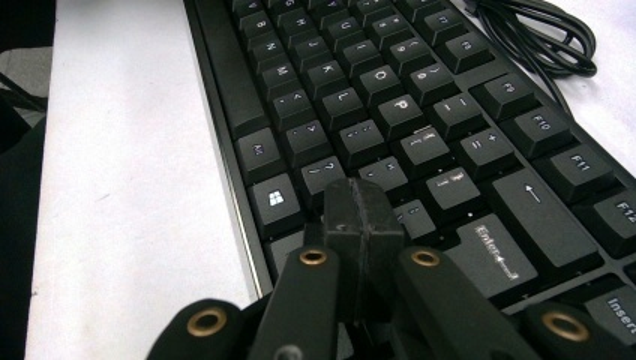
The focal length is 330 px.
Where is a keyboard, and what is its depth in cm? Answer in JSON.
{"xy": [390, 105], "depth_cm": 13.1}
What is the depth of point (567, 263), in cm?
9.4
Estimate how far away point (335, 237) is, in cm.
7.1
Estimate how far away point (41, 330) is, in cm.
12.6
